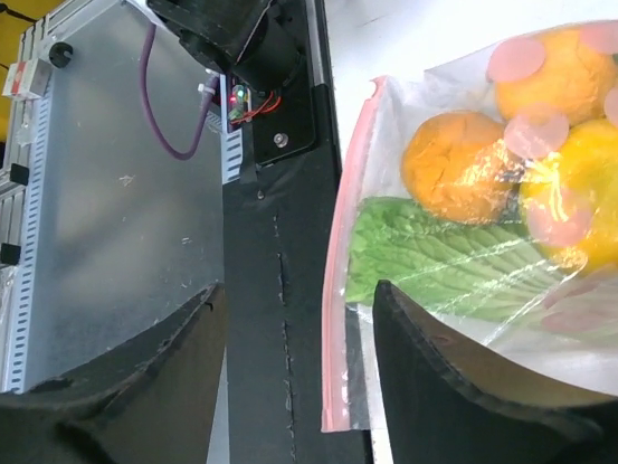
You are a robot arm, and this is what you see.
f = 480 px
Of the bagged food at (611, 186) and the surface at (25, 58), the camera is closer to the bagged food at (611, 186).
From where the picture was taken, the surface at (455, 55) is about 38.3 cm away.
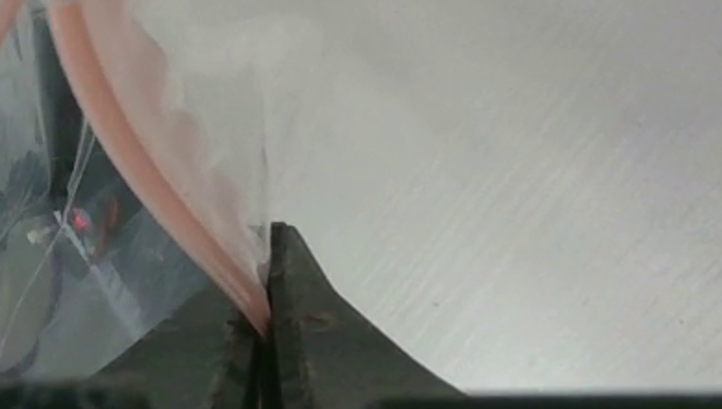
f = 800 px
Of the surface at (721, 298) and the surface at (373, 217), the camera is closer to the surface at (721, 298).
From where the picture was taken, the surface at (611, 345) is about 28.8 cm away.
